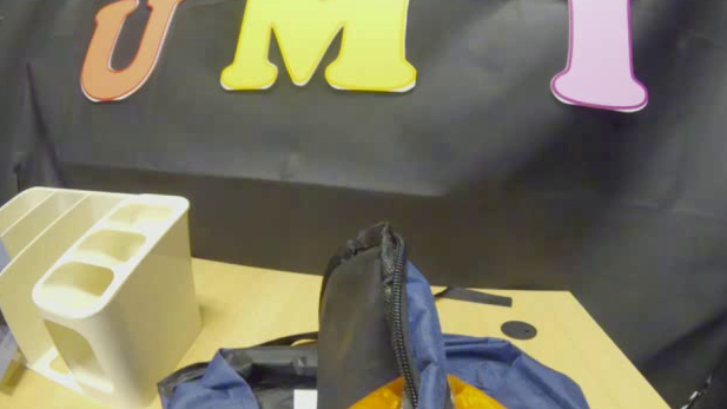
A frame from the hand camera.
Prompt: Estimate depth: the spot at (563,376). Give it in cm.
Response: 31.0

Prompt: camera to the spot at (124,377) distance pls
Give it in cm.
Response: 27.3

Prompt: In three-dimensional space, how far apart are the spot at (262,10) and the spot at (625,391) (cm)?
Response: 88.5

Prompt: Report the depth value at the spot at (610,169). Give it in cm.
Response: 52.3

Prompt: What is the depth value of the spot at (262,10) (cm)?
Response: 61.5

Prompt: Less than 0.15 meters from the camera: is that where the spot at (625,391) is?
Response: No.

